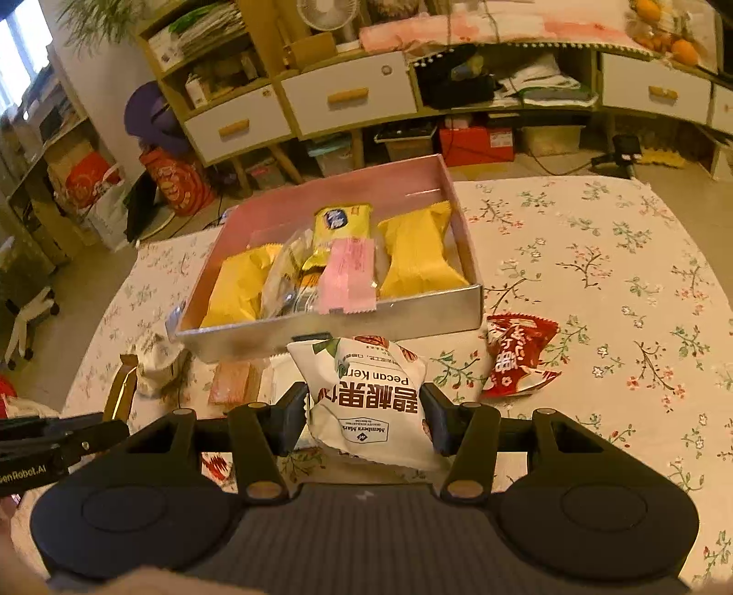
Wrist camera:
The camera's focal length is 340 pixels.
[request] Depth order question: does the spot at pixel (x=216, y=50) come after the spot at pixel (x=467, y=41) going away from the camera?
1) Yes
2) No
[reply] 1)
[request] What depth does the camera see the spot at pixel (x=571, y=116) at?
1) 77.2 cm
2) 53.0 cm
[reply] 1)
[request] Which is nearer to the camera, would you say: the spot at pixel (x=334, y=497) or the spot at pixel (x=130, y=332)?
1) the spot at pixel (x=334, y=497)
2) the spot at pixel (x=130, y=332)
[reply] 1)
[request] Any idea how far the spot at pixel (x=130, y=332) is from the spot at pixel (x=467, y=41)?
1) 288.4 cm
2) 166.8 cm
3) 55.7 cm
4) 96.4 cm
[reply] 4)
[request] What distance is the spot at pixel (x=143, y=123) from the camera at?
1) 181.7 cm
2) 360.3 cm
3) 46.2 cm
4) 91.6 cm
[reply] 4)
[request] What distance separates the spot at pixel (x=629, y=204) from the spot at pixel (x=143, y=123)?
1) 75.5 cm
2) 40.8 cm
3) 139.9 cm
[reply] 3)
